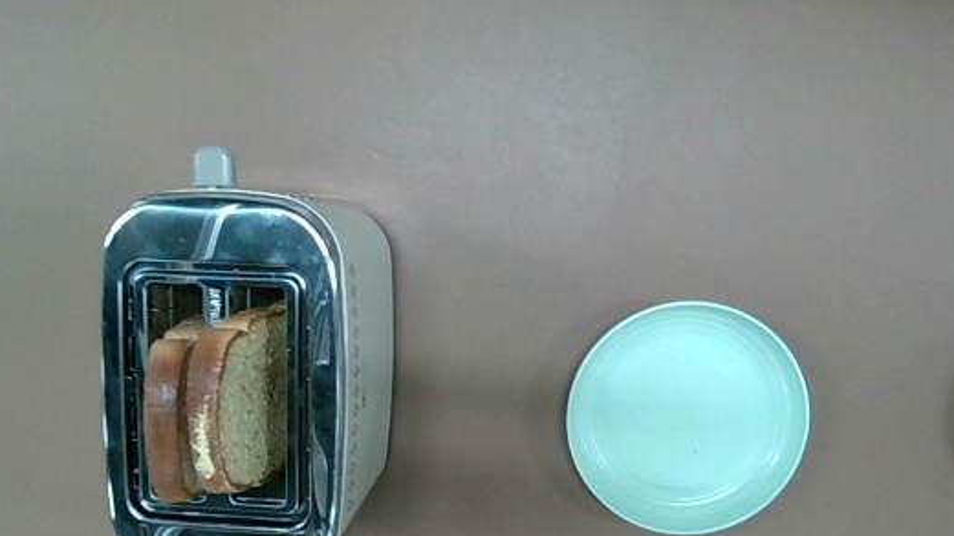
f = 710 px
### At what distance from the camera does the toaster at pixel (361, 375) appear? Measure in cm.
48.2 centimeters

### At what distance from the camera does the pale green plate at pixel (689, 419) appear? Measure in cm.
60.0 centimeters

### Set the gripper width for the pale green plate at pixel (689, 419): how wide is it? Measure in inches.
7.9 inches

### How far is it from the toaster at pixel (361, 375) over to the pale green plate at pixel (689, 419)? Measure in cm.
28.6 centimeters

